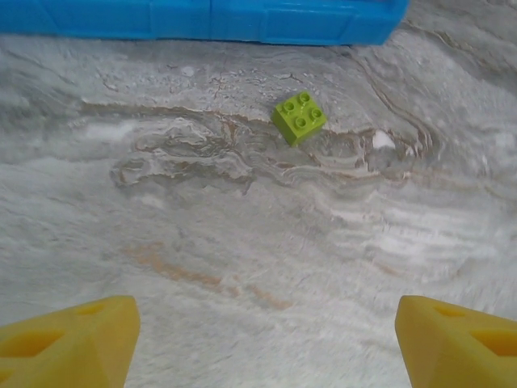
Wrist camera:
How far does the arm still need to advance before the fingertips are even with the small white chip at 380,140? No need to be exact. Say it as you would aloud.
Answer: two hundred eight millimetres
Lateral offset, tool tip to the small white chip at 380,140? No need to be exact. Say it as you would aloud.
Answer: right by one hundred two millimetres
